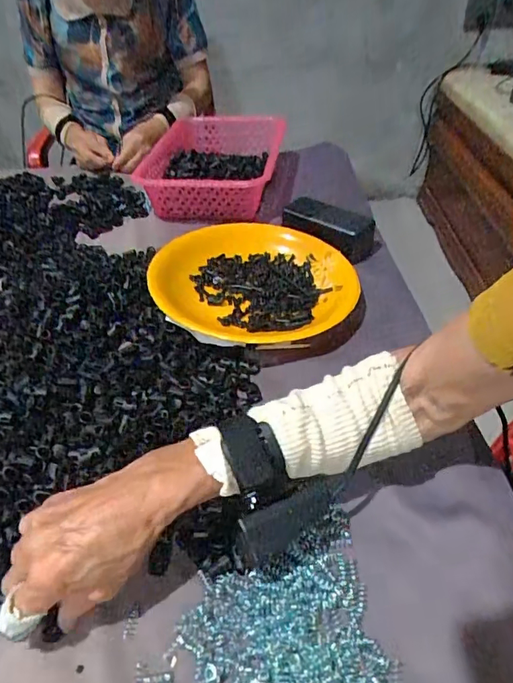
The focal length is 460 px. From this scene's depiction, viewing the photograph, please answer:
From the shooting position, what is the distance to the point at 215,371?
48.8 centimetres

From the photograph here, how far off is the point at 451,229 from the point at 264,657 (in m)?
1.279

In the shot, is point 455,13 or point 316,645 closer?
point 316,645

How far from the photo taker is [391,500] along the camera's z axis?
0.375 m

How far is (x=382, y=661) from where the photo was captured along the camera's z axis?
0.960 ft

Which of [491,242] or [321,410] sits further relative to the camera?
[491,242]

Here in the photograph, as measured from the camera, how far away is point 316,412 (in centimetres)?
33.0

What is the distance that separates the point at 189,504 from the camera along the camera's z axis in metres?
0.303

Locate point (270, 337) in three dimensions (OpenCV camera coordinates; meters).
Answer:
(0.015, -0.005, 0.480)

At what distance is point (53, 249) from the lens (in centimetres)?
66.8

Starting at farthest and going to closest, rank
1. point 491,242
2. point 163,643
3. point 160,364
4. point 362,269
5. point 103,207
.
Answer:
1. point 491,242
2. point 103,207
3. point 362,269
4. point 160,364
5. point 163,643

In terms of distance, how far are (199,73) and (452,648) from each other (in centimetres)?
105.0

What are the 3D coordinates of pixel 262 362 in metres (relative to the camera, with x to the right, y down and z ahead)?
(0.007, 0.023, 0.505)

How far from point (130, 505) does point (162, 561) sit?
8.6 centimetres

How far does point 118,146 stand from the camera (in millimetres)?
1030

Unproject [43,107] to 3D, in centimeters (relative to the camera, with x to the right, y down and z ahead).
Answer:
(-52.2, -57.6, 114.0)

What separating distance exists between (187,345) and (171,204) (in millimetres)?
322

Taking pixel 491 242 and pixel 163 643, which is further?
pixel 491 242

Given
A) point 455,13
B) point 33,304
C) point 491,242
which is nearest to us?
point 33,304

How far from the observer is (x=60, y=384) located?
17.30 inches

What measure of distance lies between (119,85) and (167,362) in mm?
797

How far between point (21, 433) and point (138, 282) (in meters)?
0.230

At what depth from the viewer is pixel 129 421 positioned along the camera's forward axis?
41.6 centimetres
